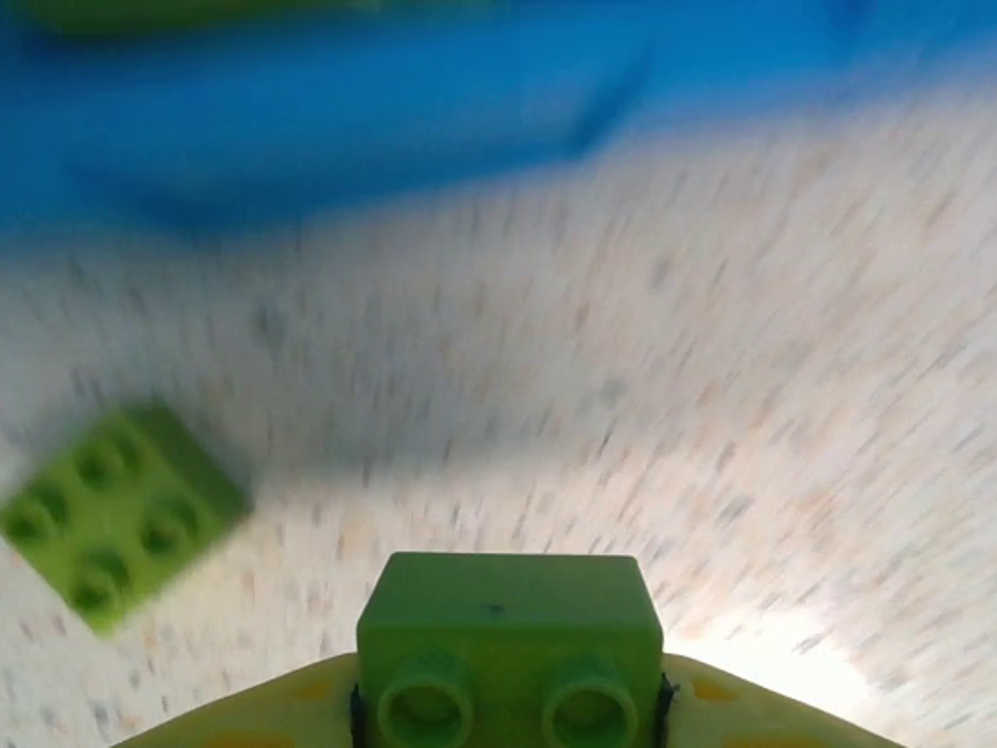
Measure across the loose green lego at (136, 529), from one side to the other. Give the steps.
Physical size ≈ 3.0 cm
Edge pixels: (66, 448), (176, 574)
Apparent size = √((176 − 66)² + (574 − 448)²) = 167 px
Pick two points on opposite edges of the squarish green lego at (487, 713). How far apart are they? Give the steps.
Physical size ≈ 3.2 cm
Edge pixels: (357, 713), (663, 713)
Apparent size = 663 − 357 = 306 px
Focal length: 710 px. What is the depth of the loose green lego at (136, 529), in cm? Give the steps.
Distance = focal length × physical size / apparent size = 710 × 3.0 / 167 = 12.8 cm
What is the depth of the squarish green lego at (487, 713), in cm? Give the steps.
Distance = focal length × physical size / apparent size = 710 × 3.2 / 306 = 7.4 cm
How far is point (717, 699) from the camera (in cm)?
7.6
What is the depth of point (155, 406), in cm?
14.0
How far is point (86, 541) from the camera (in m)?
0.13
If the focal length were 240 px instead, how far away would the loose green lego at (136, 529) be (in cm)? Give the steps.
Distance = focal length × physical size / apparent size = 240 × 3.0 / 167 = 4.3 cm
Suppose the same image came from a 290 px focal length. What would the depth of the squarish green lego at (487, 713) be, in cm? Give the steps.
Distance = focal length × physical size / apparent size = 290 × 3.2 / 306 = 3.0 cm
